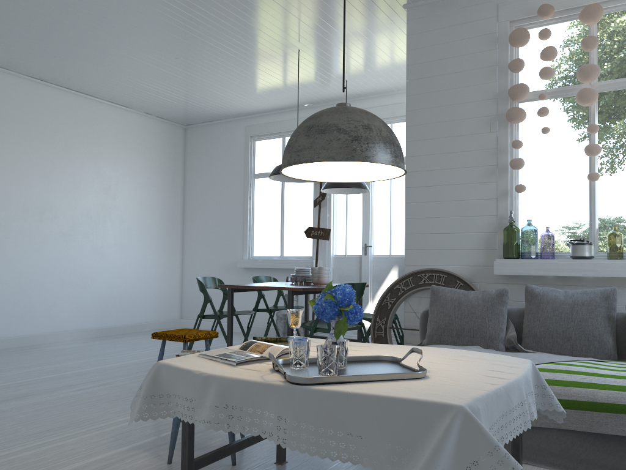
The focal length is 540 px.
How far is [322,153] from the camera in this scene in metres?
2.30

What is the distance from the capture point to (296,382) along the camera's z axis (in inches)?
78.5

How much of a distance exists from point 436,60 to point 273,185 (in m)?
4.35

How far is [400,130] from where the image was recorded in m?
7.85

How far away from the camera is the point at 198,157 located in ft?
32.1

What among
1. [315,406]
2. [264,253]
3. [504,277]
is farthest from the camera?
[264,253]

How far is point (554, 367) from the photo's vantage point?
3.38 meters

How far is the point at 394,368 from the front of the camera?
229 centimetres

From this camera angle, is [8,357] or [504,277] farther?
[8,357]

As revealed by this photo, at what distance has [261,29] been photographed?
584 cm

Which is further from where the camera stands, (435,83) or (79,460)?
(435,83)

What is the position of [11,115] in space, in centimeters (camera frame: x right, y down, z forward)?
(-402, -173, 723)

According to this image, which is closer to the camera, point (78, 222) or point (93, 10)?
point (93, 10)

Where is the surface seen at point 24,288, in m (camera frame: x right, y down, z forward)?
(-3.92, 0.59, 7.37)

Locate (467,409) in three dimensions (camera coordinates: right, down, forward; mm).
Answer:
(495, 528, 1737)

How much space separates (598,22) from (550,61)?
1.46ft

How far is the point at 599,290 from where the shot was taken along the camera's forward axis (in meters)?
3.94

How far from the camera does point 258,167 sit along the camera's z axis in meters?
9.16

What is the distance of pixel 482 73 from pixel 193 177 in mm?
6196

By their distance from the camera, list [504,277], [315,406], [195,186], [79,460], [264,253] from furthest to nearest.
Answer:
[195,186] → [264,253] → [504,277] → [79,460] → [315,406]

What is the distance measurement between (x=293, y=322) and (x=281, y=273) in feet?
19.6

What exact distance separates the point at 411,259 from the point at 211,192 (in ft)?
17.4

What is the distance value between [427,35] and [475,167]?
4.50 ft
